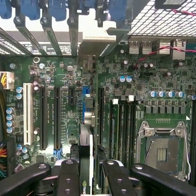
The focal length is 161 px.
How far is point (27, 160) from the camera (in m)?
0.237
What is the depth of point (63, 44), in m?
0.175
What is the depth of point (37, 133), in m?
0.234
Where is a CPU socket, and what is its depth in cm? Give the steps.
Position in the image: (161, 151)
Opposite edges: (136, 150), (187, 151)
Span in pixels = sqrt((187 - 136)^2 + (151 - 150)^2) = 51 px
True span: about 7.8 cm
Distance = focal length * true span / span in pixels = 161 * 7.8 / 51 = 24.6 cm
